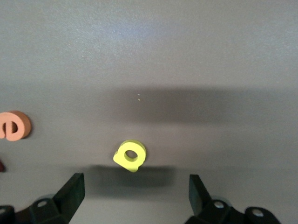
- Next, the distance between pixel (234, 163) and the yellow rounded letter at (122, 158). (Unit: inches) Format: JSON
- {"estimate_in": 4.0}
- What depth would a depth sensor at the camera report for the yellow rounded letter at (122, 158) in inches? Format: JSON
- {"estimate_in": 6.1}
- Guess how far pixel (181, 109) is from the lens. (Unit: inches) Format: JSON
- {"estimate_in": 6.0}
